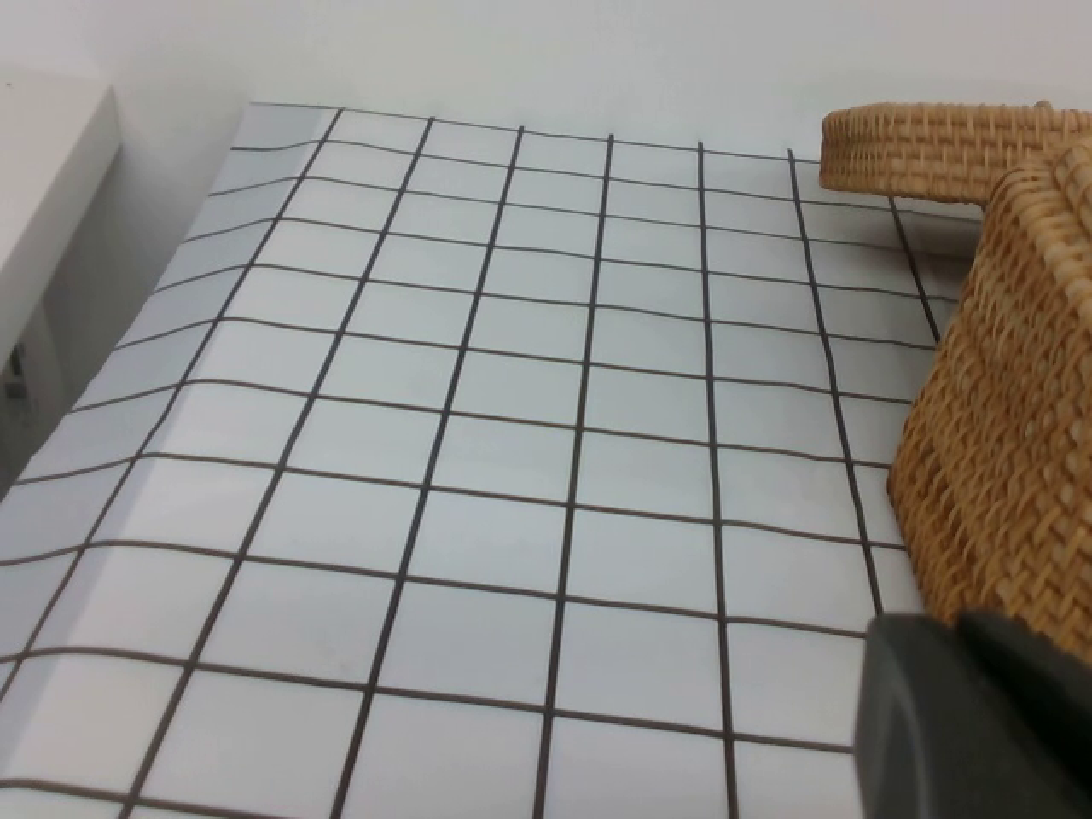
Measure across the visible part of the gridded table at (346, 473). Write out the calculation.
Physical span ≈ 34.3 cm
Opposite edges: (42, 451), (891, 513)
Span in pixels = √((891 − 42)² + (513 − 451)²) = 851 px
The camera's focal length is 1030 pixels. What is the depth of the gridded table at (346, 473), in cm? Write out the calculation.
Distance = focal length × physical span / span in pixels = 1030 × 34.3 / 851 = 41.5 cm
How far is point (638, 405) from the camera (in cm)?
45.6
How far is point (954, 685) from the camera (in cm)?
9.2
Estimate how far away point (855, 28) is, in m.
0.60
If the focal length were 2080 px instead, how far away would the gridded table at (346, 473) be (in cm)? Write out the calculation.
Distance = focal length × physical span / span in pixels = 2080 × 34.3 / 851 = 83.8 cm
